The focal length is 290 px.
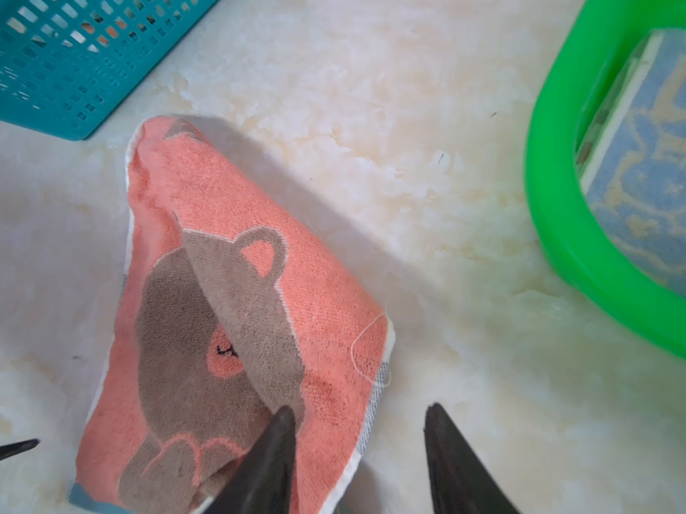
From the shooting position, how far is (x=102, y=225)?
0.904ft

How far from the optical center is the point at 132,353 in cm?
22.1

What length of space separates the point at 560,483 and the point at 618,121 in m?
0.19

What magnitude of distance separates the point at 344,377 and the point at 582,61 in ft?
0.52

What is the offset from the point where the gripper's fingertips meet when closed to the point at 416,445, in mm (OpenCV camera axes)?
(41, 56, 78)

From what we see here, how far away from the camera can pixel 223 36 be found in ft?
0.95

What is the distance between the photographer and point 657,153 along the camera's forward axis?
14.9 cm

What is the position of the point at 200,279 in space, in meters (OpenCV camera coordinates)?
(-0.088, 0.013, 0.184)

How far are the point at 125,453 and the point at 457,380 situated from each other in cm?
22.2

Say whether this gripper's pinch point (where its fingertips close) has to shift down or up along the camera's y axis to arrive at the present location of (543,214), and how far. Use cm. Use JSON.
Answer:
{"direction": "up", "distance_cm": 6.4}

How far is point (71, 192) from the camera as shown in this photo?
0.969 ft

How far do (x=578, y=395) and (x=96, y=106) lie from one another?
442 mm

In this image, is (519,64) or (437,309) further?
(519,64)

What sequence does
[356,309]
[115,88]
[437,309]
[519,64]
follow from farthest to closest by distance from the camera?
[115,88]
[519,64]
[437,309]
[356,309]

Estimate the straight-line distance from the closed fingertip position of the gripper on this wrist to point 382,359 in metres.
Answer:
0.06

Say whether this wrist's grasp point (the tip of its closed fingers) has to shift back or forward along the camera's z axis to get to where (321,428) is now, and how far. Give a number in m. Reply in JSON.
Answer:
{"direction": "forward", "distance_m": 0.054}

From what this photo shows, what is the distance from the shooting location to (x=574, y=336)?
16.3cm

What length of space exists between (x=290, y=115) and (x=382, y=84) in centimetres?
8.0

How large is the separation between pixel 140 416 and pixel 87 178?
22.5 centimetres

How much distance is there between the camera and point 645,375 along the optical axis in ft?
0.49

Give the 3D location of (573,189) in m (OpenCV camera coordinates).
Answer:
(0.077, -0.021, 0.092)

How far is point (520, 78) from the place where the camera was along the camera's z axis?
20.5 centimetres

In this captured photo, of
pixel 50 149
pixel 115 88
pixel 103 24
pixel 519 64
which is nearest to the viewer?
pixel 519 64

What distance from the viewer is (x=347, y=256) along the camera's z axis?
0.21 metres

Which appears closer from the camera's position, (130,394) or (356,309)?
(356,309)

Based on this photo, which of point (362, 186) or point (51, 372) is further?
point (51, 372)

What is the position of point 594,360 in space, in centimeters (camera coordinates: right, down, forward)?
(14.4, 5.6, 15.7)
